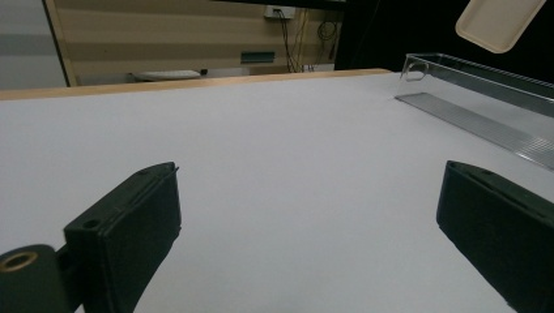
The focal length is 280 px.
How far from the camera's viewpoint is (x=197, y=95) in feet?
1.298

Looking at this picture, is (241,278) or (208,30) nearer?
(241,278)

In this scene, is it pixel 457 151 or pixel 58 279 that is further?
pixel 457 151

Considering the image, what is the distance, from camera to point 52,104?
1.046 ft

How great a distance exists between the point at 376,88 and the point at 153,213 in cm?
52.6

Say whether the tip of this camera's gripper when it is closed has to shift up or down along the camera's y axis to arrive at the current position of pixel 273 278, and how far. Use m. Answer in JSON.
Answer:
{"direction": "down", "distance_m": 0.065}

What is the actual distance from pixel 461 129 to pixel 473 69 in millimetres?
118

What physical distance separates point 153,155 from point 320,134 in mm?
184

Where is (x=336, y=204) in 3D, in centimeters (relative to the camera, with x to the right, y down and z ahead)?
(4.8, 3.9, 23.3)

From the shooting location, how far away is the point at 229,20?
1.403 m

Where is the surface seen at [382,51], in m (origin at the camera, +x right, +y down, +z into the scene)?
(0.494, -0.497, 1.333)

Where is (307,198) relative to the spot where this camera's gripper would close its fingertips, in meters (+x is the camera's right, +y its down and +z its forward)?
(0.015, 0.027, 0.121)

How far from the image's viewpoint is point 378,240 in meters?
0.204

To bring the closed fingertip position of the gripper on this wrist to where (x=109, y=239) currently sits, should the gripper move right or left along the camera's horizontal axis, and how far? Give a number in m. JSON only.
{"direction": "left", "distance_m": 0.044}

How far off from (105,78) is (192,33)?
1.510ft

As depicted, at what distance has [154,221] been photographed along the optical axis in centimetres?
7.6

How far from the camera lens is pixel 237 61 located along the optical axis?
5.093 feet

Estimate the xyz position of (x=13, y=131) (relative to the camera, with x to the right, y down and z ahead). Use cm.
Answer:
(-24.9, -2.4, 26.6)

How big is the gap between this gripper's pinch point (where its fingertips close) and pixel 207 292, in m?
0.094

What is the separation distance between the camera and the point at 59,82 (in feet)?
3.821

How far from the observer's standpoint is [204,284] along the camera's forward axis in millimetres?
159

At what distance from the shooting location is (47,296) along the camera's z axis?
47 millimetres

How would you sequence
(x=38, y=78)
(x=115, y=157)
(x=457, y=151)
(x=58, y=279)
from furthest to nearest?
(x=38, y=78), (x=457, y=151), (x=115, y=157), (x=58, y=279)

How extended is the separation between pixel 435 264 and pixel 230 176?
0.168 meters

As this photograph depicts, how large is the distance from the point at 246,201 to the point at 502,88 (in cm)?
35.5

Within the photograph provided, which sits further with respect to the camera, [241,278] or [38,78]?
[38,78]

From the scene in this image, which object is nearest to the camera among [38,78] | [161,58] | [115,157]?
[115,157]
